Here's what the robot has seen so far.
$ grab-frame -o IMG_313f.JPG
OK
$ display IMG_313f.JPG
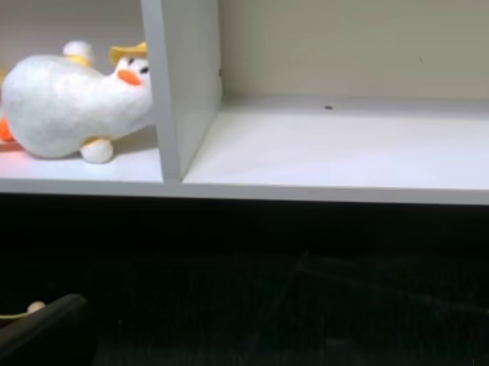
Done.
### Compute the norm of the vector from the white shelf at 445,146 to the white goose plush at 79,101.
11.5 inches

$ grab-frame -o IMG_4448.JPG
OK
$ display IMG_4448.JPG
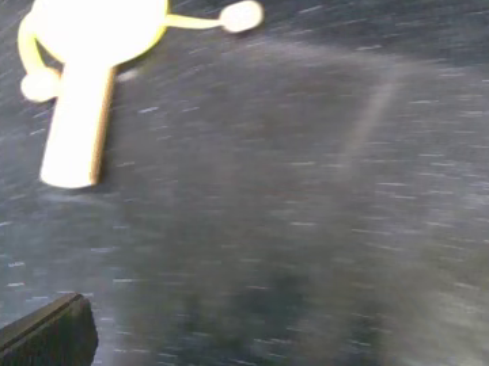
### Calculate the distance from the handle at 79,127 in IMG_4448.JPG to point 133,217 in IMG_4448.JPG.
1.5 inches

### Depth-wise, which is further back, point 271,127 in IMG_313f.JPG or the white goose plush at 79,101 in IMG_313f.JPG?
point 271,127 in IMG_313f.JPG

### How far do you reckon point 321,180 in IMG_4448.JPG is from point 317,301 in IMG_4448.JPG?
1.9 inches

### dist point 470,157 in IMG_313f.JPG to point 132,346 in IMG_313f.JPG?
11.5 inches

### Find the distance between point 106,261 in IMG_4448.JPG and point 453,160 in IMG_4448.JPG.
5.6 inches

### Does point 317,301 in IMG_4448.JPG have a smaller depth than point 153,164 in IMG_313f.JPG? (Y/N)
Y

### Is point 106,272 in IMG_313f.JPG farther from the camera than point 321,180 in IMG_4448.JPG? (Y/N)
Y

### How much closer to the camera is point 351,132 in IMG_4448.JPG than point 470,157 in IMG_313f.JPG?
6.3 inches

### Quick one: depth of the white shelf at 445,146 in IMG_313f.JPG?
14.3 inches

